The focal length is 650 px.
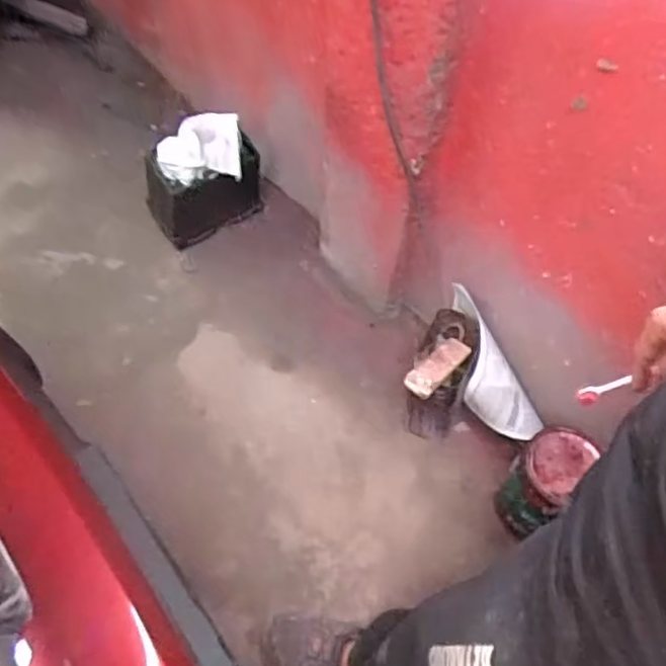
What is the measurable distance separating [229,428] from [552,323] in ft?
2.214

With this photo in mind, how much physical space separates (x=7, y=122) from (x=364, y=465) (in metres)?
1.274

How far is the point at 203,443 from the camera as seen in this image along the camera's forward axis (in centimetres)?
133.3

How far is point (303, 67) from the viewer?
4.292ft

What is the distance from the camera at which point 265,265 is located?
1.583m

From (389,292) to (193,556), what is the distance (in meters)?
0.661

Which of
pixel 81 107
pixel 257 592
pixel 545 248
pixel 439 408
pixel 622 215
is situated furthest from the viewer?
pixel 81 107

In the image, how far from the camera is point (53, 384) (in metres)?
1.363

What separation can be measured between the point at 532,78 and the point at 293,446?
2.723 ft

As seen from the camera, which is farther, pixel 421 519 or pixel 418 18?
pixel 421 519

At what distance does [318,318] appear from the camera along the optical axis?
4.927 feet

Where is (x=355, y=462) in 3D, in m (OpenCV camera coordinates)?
(0.047, 0.269, 1.350)

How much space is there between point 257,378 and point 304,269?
12.18 inches

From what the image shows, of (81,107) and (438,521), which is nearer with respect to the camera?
(438,521)

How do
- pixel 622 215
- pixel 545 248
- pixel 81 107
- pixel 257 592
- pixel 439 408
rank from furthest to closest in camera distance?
pixel 81 107, pixel 439 408, pixel 257 592, pixel 545 248, pixel 622 215

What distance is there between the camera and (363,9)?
3.177 feet

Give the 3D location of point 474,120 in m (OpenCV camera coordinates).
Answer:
(0.223, -0.335, 1.023)

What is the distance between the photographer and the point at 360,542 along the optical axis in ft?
4.128

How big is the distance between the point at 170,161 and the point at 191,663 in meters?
1.039

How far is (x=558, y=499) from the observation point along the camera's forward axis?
1.120m

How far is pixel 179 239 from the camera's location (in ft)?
5.195

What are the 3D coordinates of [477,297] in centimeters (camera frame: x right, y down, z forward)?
(28.4, -7.1, 127.4)

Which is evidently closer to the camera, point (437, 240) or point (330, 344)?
point (437, 240)
